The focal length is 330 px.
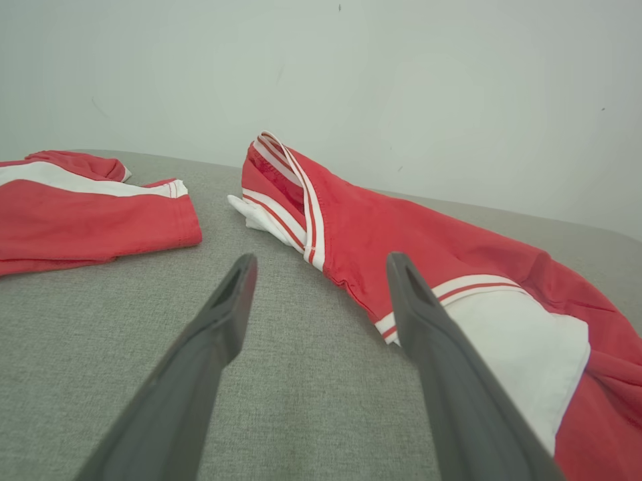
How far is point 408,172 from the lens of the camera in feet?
2.275

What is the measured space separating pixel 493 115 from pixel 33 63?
856mm

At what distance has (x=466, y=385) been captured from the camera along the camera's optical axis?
0.062 m

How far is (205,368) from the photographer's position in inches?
2.78

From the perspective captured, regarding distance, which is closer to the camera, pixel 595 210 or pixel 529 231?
pixel 529 231

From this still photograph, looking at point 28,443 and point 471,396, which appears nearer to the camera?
point 471,396

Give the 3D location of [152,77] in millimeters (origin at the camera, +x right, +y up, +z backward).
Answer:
(-299, 289, -572)

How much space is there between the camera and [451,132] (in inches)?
25.99

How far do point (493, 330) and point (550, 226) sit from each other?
0.386 m

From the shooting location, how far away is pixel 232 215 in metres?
0.338

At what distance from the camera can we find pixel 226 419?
0.177m

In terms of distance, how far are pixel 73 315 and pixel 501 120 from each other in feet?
2.478

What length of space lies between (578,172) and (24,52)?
1.121m

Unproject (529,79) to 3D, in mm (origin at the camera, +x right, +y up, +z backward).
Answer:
(404, 311, -624)

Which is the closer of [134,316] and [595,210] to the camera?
[134,316]

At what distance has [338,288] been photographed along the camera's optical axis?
0.887 feet

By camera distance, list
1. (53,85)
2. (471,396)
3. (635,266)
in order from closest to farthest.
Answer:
1. (471,396)
2. (635,266)
3. (53,85)

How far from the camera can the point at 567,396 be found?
20.9cm

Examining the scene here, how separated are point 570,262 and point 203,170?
493mm

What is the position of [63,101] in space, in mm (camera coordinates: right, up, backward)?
(-467, 253, -575)

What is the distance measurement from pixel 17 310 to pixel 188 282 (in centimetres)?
11.0

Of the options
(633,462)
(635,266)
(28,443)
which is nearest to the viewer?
(28,443)

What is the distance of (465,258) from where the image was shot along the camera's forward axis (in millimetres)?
293
